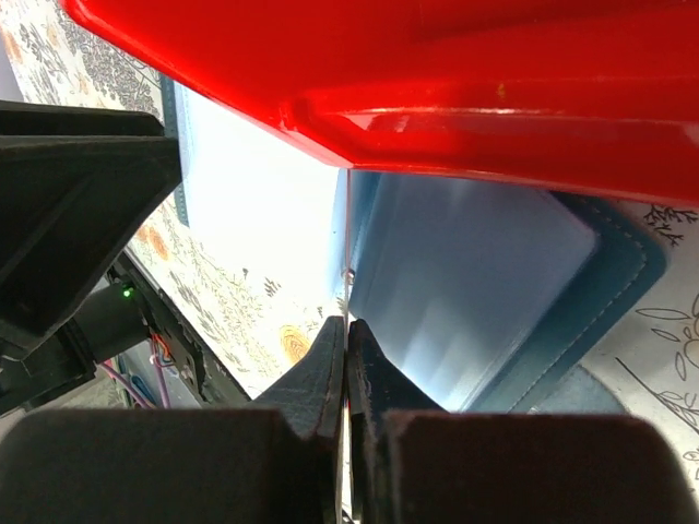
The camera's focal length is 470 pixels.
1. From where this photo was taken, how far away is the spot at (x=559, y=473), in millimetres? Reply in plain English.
Relative to the camera, the spot at (x=559, y=473) sits at a depth of 31 millimetres.
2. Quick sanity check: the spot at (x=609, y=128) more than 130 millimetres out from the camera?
nope
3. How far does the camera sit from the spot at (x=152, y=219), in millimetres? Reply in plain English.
Relative to the camera, the spot at (x=152, y=219) sits at a depth of 350 millimetres.
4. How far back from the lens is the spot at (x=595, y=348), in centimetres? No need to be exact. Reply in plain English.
From the viewpoint of this photo, the spot at (x=595, y=348) is 12 centimetres away.
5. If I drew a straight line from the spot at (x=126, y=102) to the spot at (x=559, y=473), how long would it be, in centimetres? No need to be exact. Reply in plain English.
The vector from the spot at (x=126, y=102) to the spot at (x=559, y=473) has a length of 32 centimetres.
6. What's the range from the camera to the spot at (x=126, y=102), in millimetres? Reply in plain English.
The spot at (x=126, y=102) has a depth from the camera of 290 millimetres.
